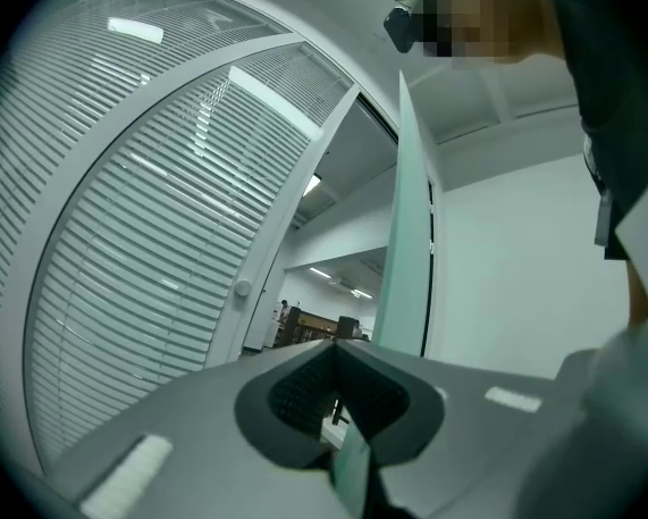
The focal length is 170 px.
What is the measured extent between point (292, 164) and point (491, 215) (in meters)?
1.209

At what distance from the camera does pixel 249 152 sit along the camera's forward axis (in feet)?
1.166

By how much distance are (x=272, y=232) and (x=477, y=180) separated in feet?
4.854

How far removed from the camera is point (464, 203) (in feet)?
3.180

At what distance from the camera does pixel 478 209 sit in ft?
2.865

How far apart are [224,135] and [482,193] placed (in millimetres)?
1463

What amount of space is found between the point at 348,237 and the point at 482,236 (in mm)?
1506

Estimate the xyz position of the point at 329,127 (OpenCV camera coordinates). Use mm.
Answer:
(13, -467, 517)

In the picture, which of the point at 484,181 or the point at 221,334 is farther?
the point at 484,181

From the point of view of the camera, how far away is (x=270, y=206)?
37.4 cm

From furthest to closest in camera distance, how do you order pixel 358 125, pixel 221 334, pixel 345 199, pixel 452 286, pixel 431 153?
pixel 345 199 → pixel 358 125 → pixel 431 153 → pixel 452 286 → pixel 221 334

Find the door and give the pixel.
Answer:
[404,220]

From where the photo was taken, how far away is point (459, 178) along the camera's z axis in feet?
3.496

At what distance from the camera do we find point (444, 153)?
1266 millimetres

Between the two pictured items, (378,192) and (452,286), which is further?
(378,192)

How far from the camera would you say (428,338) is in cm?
68.7

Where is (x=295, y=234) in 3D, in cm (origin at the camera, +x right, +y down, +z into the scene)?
(-58.3, -51.0, 346.6)

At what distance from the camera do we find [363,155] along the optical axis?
2048 mm
